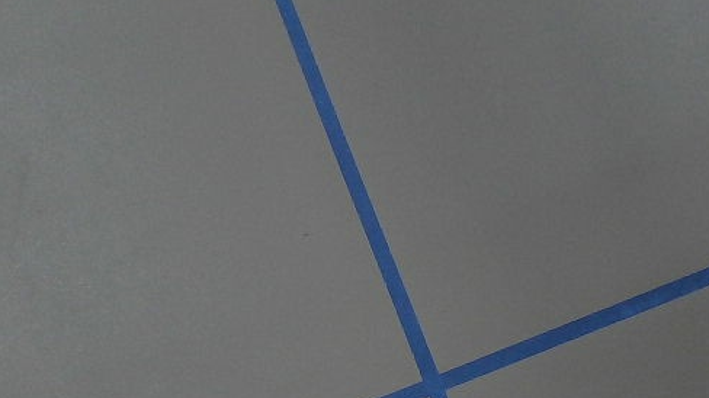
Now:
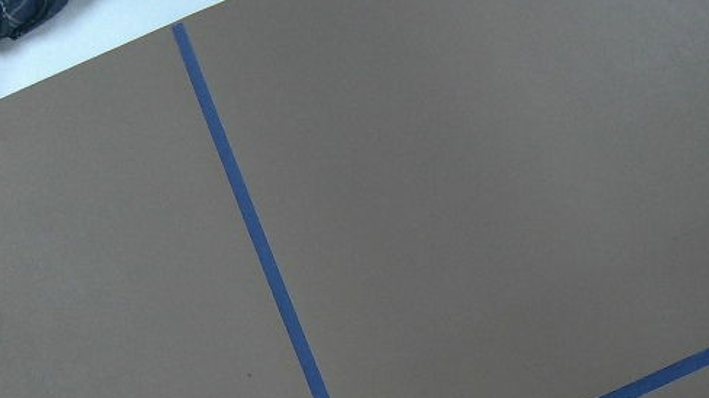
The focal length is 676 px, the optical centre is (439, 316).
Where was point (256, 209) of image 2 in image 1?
[312, 47]
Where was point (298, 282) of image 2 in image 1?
[360, 132]
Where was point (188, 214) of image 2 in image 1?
[234, 50]
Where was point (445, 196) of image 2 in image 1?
[530, 38]
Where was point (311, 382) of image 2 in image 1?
[375, 245]
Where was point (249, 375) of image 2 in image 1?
[305, 234]
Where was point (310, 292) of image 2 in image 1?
[373, 144]
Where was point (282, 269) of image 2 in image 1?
[342, 117]
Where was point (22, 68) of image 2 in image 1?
out of view
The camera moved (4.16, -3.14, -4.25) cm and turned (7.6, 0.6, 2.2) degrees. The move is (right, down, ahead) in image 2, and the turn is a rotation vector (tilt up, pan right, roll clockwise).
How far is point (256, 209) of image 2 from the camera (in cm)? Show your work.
Match in image 1: (312, 47)
Lens distortion: small
Corrected for the turn = (312, 47) rotated by (-7.6, -0.6, -2.2) degrees = (302, 151)
Shift in y = 151 - 209 = -58 px
Pixels from centre = 151 - 316 = -165 px
Depth = (focal length · move down - pixels from centre · move ahead) / shift = (676 · (-3.14) - (-165) · (-4.25)) / (-58) = (-2122.64 - 701.25) / (-58) = -2823.89 / (-58) = 48.7 cm
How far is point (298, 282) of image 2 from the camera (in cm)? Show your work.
Match in image 1: (360, 132)
Lens distortion: small
Corrected for the turn = (360, 132) rotated by (-7.6, -0.6, -2.2) degrees = (350, 228)
Shift in y = 228 - 282 = -54 px
Pixels from centre = 228 - 316 = -88 px
Depth = (focal length · move down - pixels from centre · move ahead) / shift = (676 · (-3.14) - (-88) · (-4.25)) / (-54) = (-2122.64 - 374) / (-54) = -2496.64 / (-54) = 46.2 cm
